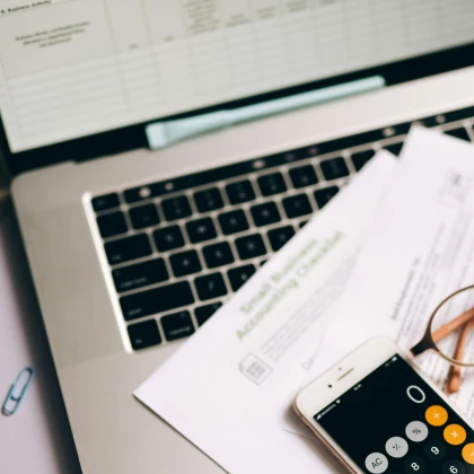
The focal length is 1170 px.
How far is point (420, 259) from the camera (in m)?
0.62
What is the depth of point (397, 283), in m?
0.62
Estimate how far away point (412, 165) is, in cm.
63.5
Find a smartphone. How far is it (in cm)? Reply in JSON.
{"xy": [423, 464], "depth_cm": 58.4}
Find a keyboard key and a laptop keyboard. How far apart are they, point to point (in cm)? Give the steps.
Keyboard key: pixel (156, 300), depth ≈ 61.1 cm
Laptop keyboard: pixel (264, 211), depth ≈ 62.8 cm
Offset in the image plane ≈ 7.5 cm
Depth offset = 62.8 - 61.1 = 1.7 cm
Total distance = sqrt(offset in the image plane^2 + depth offset^2) = sqrt(7.5^2 + 1.7^2) = 7.7 cm
